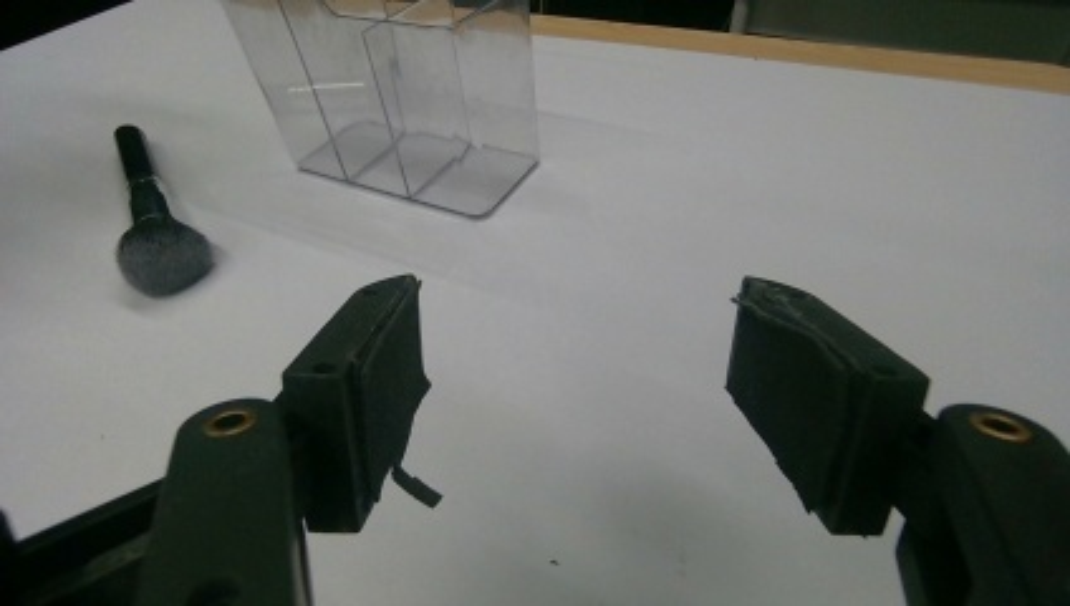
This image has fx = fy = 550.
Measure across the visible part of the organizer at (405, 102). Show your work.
Real size ≈ 13.4 cm
Edges: (268, 108), (533, 108)
Size in the image = 533 - 268 = 265 px
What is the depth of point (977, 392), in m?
0.18
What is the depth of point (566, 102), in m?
0.33
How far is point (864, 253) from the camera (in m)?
0.23
